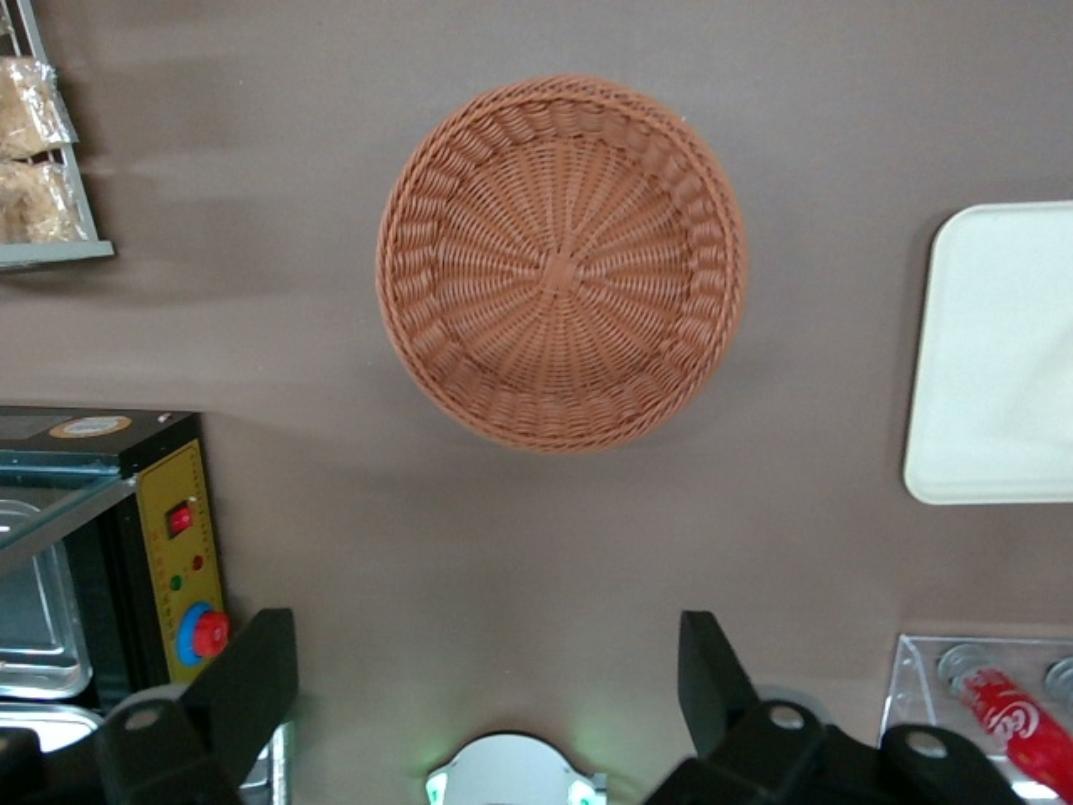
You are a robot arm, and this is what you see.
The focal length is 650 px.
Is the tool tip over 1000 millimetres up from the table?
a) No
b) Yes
a) No
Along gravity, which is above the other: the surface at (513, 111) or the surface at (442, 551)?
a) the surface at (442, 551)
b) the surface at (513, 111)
b) the surface at (513, 111)
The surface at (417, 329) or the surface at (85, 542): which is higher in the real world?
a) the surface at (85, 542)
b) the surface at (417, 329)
a) the surface at (85, 542)
